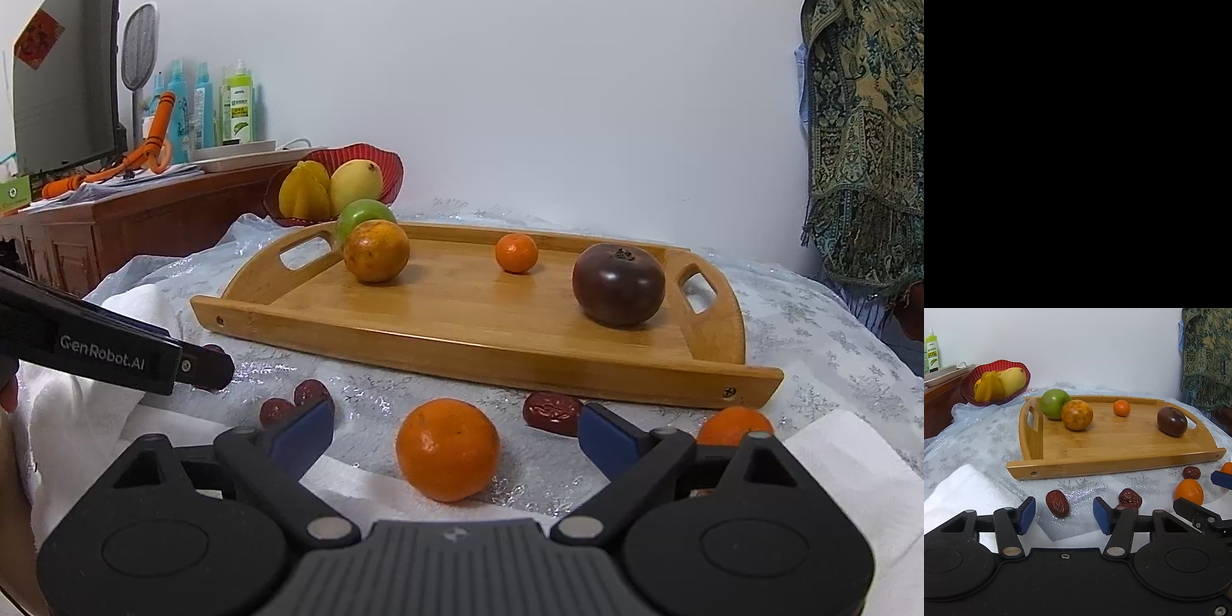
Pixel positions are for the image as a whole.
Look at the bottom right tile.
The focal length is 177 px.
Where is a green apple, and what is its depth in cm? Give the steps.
Location: (1054, 403)
Opposite edges: (1046, 417), (1061, 389)
Size in pixels = sqrt((1061 - 1046)^2 + (417 - 389)^2) = 32 px
True size ≈ 5.8 cm
Depth = focal length * true size / size in pixels = 177 * 5.8 / 32 = 32.1 cm
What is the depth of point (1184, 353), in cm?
56.5
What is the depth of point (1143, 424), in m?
0.333
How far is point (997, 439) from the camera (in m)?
0.294
